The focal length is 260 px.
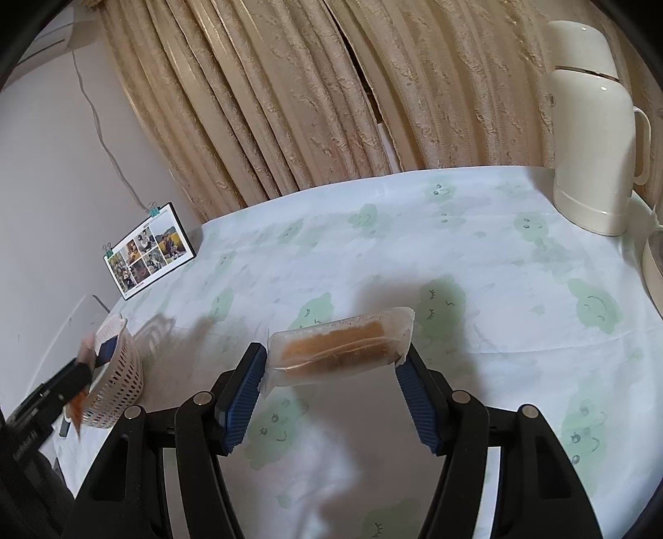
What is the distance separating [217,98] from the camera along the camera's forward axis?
2.287 feet

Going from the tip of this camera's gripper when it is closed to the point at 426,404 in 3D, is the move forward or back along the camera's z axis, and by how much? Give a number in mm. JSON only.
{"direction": "back", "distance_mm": 56}

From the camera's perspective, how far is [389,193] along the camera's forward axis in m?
0.365

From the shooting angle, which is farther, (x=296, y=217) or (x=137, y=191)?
(x=137, y=191)

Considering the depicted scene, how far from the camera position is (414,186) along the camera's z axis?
0.349 metres

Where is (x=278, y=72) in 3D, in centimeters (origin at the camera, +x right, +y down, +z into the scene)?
(-17.4, -71.0, 63.5)

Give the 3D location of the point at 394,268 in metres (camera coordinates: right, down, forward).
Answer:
(0.065, -0.014, 0.254)

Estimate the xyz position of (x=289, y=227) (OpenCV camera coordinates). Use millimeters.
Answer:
(-69, -93, 420)

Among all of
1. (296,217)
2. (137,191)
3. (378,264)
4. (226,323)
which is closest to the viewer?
(378,264)

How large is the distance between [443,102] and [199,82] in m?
0.867

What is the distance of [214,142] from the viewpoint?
838mm

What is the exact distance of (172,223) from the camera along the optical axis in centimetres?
48.6

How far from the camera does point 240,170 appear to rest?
91.7 cm

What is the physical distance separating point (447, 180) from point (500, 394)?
0.307 metres

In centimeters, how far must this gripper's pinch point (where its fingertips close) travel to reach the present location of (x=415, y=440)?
8.1

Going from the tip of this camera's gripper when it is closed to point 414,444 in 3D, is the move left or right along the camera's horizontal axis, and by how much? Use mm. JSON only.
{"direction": "right", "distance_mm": 51}

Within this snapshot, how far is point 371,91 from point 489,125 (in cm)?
36.7

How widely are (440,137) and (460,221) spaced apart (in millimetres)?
514

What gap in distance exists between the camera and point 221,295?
1.135 ft

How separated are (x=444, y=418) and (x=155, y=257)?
64.7 centimetres

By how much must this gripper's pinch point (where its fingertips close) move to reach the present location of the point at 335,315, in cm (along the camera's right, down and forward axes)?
(0.4, -0.6, 10.8)

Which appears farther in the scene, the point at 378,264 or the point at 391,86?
the point at 391,86

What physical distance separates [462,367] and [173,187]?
1.432 m

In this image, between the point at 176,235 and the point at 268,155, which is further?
the point at 268,155

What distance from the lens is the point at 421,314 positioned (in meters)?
0.201

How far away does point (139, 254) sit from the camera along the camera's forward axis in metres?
0.504

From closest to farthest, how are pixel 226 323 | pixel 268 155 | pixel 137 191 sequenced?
pixel 226 323 < pixel 268 155 < pixel 137 191
